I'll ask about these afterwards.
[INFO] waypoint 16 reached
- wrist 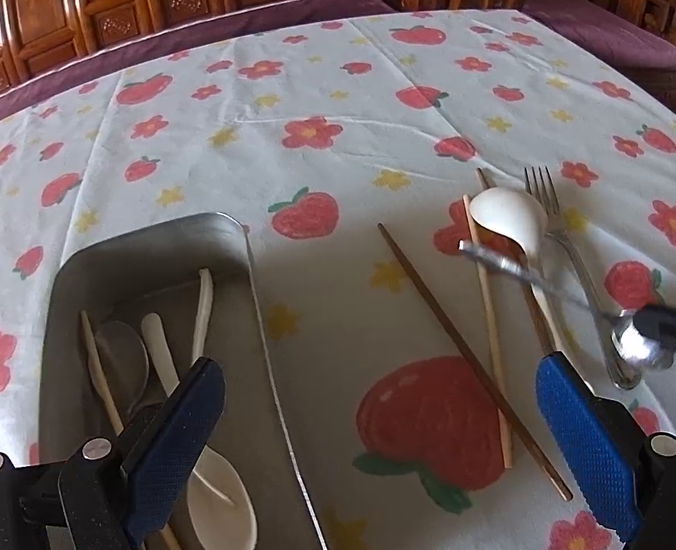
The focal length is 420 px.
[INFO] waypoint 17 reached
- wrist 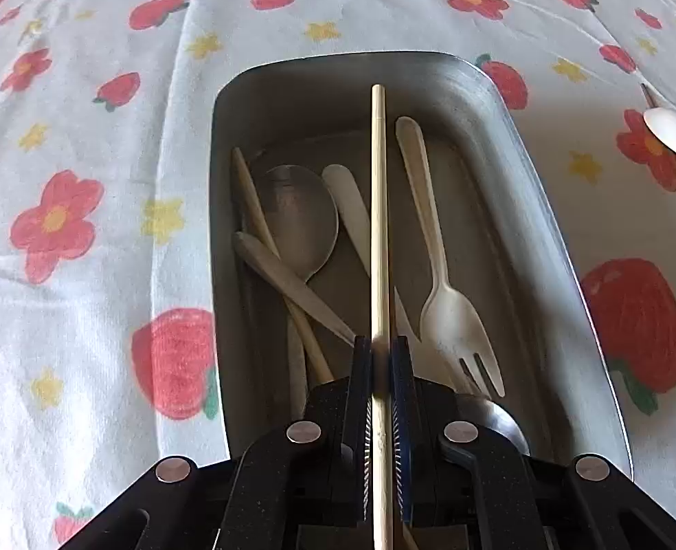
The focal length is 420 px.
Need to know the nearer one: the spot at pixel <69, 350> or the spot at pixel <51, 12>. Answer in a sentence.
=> Weighing the spot at pixel <69, 350> against the spot at pixel <51, 12> for camera distance, the nearer is the spot at pixel <69, 350>.
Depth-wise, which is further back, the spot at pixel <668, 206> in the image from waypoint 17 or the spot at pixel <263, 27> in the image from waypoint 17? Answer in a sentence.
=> As for the spot at pixel <668, 206> in the image from waypoint 17 and the spot at pixel <263, 27> in the image from waypoint 17, the farther away is the spot at pixel <263, 27> in the image from waypoint 17.
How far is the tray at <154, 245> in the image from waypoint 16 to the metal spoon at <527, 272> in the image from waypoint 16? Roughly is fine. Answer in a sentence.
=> The tray at <154, 245> in the image from waypoint 16 and the metal spoon at <527, 272> in the image from waypoint 16 sit about 230 mm from each other.
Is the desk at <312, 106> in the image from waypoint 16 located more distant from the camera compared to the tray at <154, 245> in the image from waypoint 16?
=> yes
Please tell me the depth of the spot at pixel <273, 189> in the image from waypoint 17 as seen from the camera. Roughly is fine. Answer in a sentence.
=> The camera sees the spot at pixel <273, 189> in the image from waypoint 17 at a depth of 186 mm.
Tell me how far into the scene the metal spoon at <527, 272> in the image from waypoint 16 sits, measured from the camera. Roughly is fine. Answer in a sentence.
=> Looking through the camera, the metal spoon at <527, 272> in the image from waypoint 16 is about 250 mm away.
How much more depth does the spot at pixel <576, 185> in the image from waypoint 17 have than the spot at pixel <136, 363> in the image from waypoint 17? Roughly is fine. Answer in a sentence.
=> With the spot at pixel <136, 363> in the image from waypoint 17 set to zero depth, the spot at pixel <576, 185> in the image from waypoint 17 sits at 36 mm.
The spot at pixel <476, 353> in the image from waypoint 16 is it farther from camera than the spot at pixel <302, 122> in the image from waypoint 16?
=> no
